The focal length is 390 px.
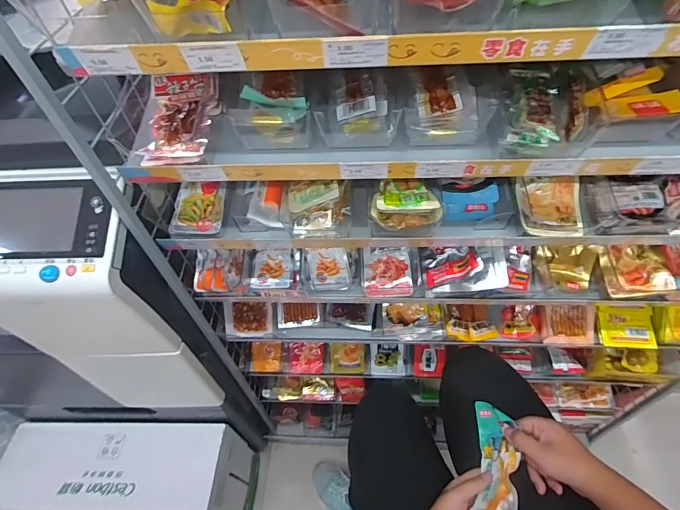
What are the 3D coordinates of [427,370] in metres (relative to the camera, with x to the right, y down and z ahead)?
(0.200, 0.263, 0.882)

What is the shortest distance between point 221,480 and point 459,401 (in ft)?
1.93

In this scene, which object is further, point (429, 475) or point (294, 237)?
point (429, 475)

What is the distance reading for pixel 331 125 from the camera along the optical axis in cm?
44.3

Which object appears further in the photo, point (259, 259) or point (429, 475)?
point (429, 475)

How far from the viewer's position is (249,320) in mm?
767

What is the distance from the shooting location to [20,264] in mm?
475

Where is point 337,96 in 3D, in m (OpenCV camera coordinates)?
(-0.003, -0.186, 0.455)

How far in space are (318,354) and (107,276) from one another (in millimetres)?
522

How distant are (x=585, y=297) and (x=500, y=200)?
0.24 metres

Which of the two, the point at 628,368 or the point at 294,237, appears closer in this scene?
the point at 294,237

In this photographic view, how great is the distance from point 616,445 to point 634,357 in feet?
2.09

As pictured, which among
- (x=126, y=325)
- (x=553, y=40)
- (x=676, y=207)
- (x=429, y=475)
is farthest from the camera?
(x=126, y=325)

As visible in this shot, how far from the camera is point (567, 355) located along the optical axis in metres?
0.85

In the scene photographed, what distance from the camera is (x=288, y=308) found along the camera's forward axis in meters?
0.77

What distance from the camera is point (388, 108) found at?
43.0 centimetres

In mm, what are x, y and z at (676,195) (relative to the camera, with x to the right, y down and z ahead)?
(439, -77, 505)

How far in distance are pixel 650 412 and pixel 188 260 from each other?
149.5cm

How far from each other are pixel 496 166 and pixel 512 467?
17.44 inches

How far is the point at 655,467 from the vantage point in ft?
4.00

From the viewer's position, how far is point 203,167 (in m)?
0.44

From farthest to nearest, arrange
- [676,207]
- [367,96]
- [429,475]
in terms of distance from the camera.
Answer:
[429,475]
[676,207]
[367,96]

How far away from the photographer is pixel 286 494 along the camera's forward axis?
119.5cm
